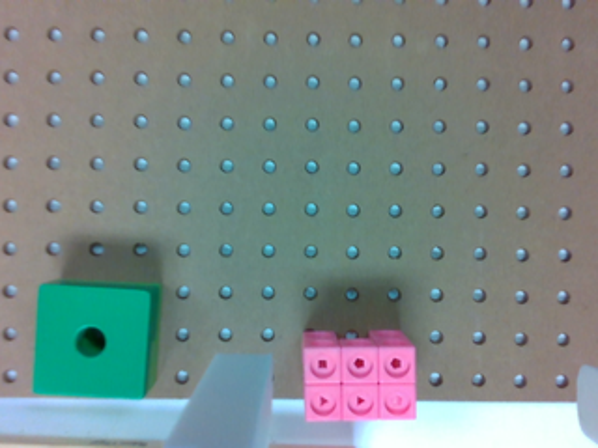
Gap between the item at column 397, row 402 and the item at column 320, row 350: 22 mm
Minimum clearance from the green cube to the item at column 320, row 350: 82 mm
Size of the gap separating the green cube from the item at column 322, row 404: 85 mm
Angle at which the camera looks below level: 89 deg
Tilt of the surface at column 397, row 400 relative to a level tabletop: 9 deg
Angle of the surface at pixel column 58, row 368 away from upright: 88 deg
